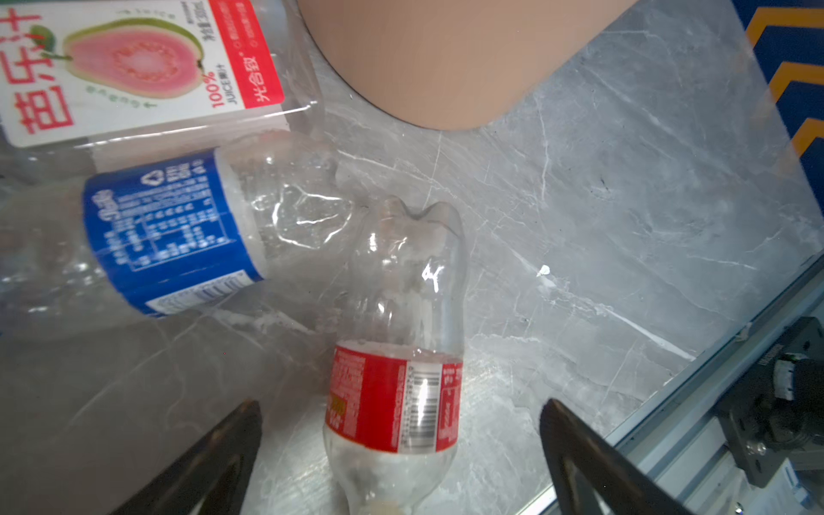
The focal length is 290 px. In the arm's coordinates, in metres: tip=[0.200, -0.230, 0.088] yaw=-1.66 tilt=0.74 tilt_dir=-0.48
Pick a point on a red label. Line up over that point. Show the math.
Red label: pixel (244, 41)
Spot straight below the gripper: (385, 406)
Gap right in the picture ≈ -0.062 m
Gap up in the picture ≈ 0.140 m
Picture right, in the arm's axes = (cos(yaw), sin(yaw)) = (cos(-1.66), sin(-1.66)) = (-0.089, -0.996)
Picture up, in the arm's axes = (-sin(yaw), cos(yaw)) = (0.996, -0.089)
Move = gap right · picture right + gap up · picture up = -0.062 · (-0.089, -0.996) + 0.140 · (0.996, -0.089) = (0.145, 0.049) m
Target = tip + move = (0.200, -0.230) + (0.145, 0.049) = (0.345, -0.181) m
Length of the move = √(0.145² + 0.049²) = 0.153 m
Lined up before moving (within 0.02 m)? 0.153 ≥ 0.02, so no
